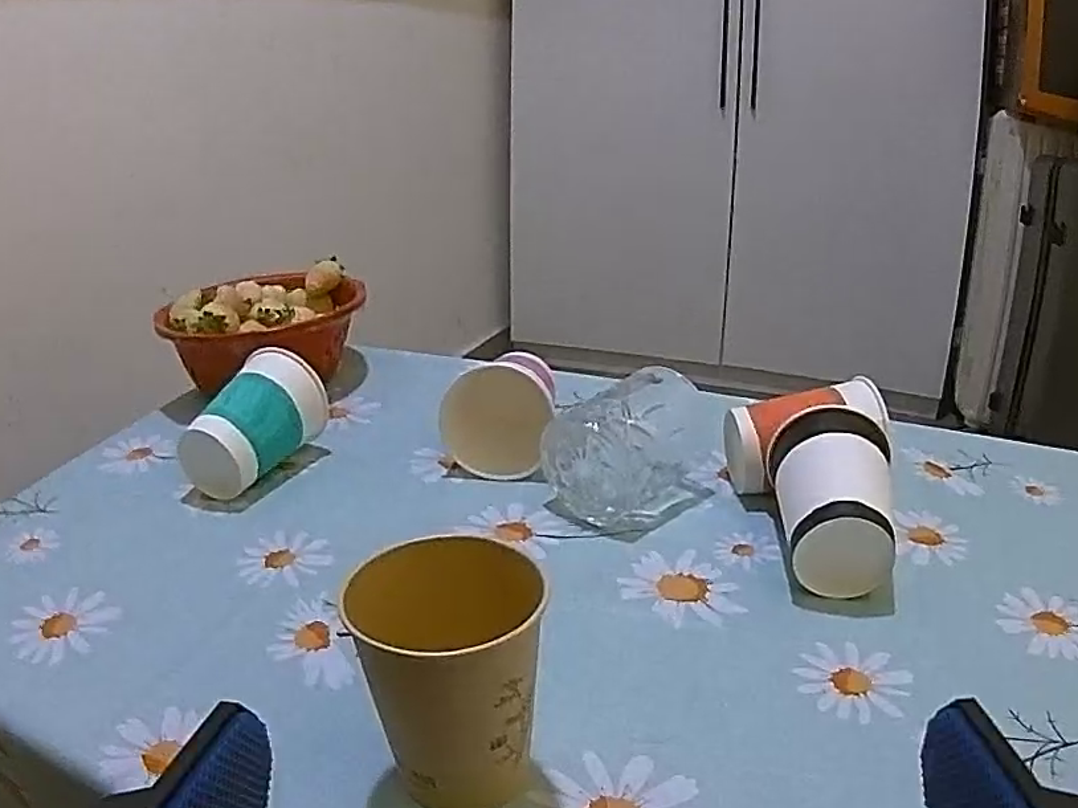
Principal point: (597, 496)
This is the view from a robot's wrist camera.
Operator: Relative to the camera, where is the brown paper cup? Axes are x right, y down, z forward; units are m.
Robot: (-0.042, 0.057, 0.242)
